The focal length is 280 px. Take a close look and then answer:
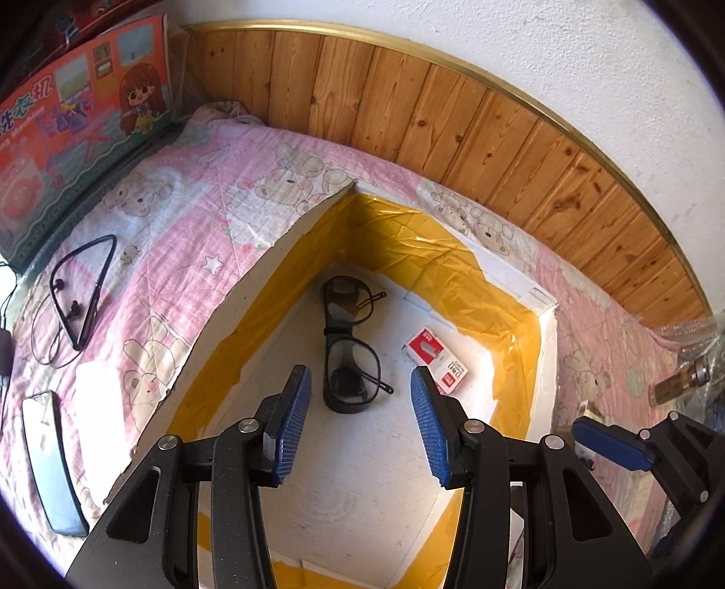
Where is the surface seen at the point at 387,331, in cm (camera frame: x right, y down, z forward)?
(3.1, 3.3, 29.7)

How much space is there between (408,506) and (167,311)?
1.032 ft

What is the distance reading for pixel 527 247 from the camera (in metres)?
0.436

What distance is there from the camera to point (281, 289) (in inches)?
8.79

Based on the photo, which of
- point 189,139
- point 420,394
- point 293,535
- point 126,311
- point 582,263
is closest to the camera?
point 420,394

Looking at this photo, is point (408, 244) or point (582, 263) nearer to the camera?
point (408, 244)

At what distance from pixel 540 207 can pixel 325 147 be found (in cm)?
40.2

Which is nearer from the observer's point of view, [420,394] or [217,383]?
[420,394]

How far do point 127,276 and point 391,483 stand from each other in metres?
0.373

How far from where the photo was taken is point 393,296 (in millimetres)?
318

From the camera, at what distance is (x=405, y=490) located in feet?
0.715

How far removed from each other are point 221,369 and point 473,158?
18.48 inches

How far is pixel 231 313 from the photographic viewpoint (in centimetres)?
16.4

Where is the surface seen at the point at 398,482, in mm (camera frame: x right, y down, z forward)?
(37, 170, 221)

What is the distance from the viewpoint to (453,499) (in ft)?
0.639

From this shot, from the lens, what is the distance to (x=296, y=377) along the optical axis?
108 mm

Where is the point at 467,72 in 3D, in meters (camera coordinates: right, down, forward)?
(0.160, -0.336, 0.287)

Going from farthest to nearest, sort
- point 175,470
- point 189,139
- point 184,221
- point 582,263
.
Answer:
1. point 582,263
2. point 189,139
3. point 184,221
4. point 175,470

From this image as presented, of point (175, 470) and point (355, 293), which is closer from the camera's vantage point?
point (175, 470)

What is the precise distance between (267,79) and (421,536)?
0.705 m

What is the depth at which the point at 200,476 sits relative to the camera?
0.206ft

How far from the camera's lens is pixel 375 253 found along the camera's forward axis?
28.7cm

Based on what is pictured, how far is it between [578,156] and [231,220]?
546 mm
